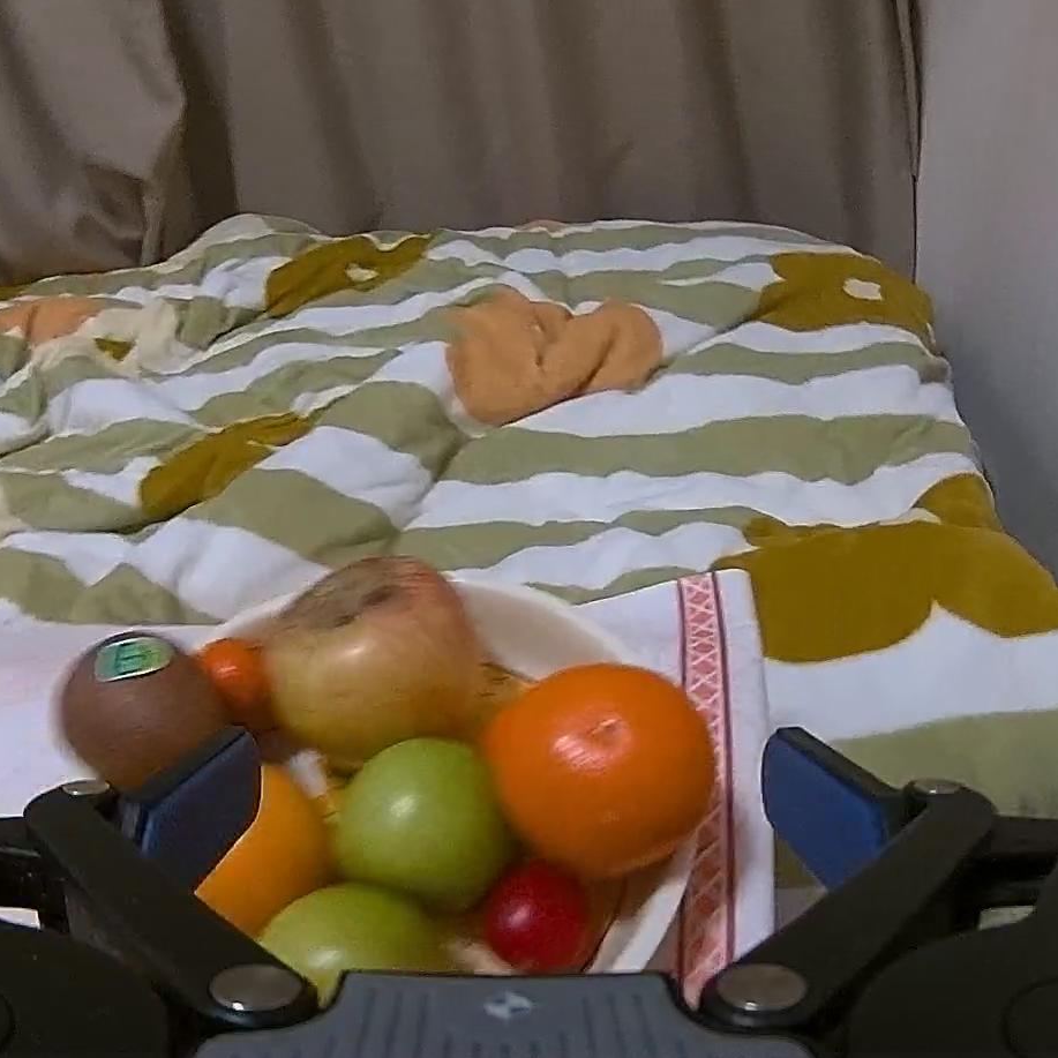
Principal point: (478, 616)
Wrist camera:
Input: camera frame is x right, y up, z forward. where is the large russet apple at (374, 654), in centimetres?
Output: (-3.9, -3.5, 25.4)
